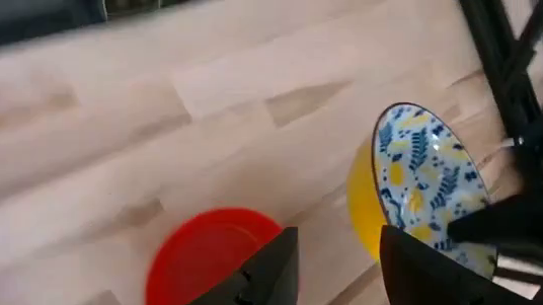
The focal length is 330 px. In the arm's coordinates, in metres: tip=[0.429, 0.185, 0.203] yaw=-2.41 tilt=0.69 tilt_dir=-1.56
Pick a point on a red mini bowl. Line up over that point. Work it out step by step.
Red mini bowl: at (210, 257)
Going straight down, the gripper lands at: (212, 234)
Offset right in the picture ≈ -0.001 m
Offset up in the picture ≈ -0.021 m
Picture right, in the arm's axes = (cos(yaw), sin(yaw)) = (cos(-2.41), sin(-2.41)) = (-0.744, -0.668)
Picture up, in the arm's axes = (-sin(yaw), cos(yaw)) = (0.668, -0.744)
Move = offset right × picture right + offset up × picture up = -0.001 × (-0.744, -0.668) + (-0.021) × (0.668, -0.744) = (-0.013, 0.016) m
Goal = tip + move = (0.429, 0.185) + (-0.013, 0.016) = (0.416, 0.201) m
Length of the move = √((-0.013)² + 0.016²) = 0.021 m
Lined up to begin with (within 0.02 m)? 0.021 ≥ 0.02, so no
